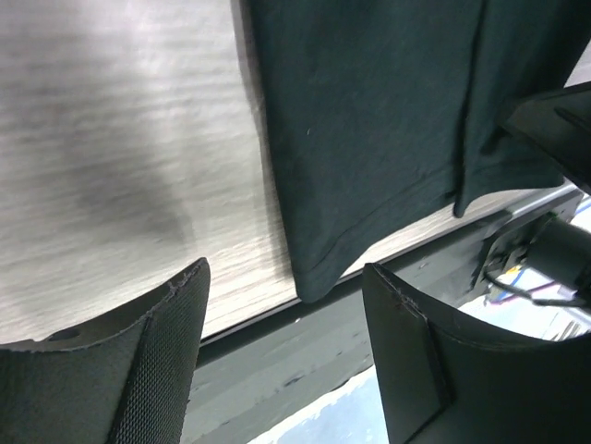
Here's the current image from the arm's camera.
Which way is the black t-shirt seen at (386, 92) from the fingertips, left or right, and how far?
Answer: 47 millimetres right, more or less.
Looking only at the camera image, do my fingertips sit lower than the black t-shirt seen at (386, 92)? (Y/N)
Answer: Y.
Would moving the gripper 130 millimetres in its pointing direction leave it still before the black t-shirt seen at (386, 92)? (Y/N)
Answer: N
